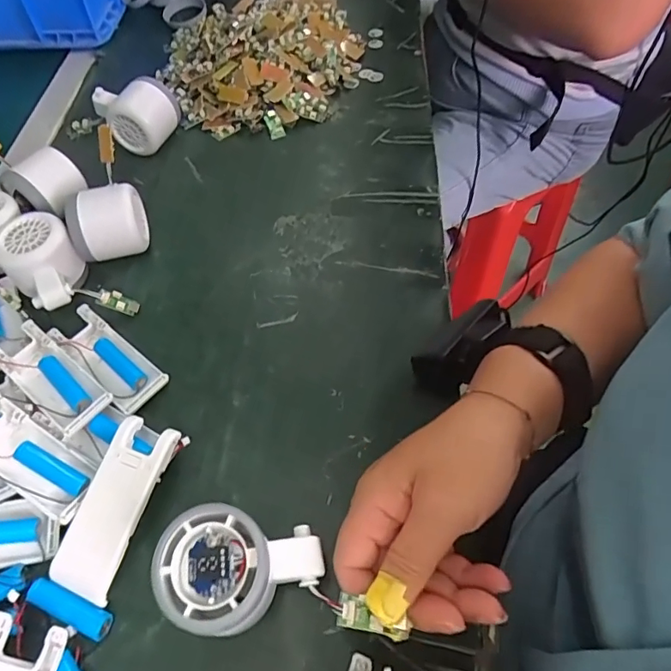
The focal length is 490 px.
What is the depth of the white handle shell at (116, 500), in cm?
30.1
